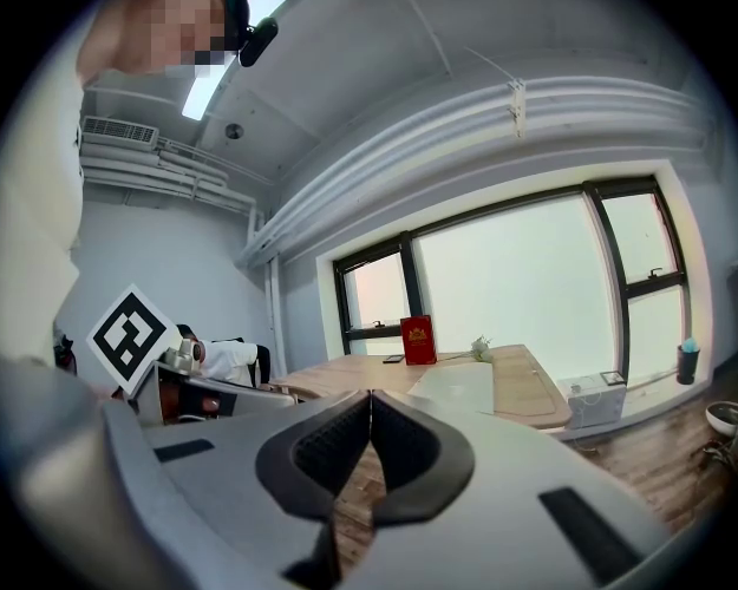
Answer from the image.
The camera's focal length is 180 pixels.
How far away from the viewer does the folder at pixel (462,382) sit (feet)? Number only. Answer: 1.5
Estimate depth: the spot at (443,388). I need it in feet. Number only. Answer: 1.5
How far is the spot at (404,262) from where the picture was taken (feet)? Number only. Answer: 5.1
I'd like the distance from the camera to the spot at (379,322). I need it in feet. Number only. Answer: 5.8
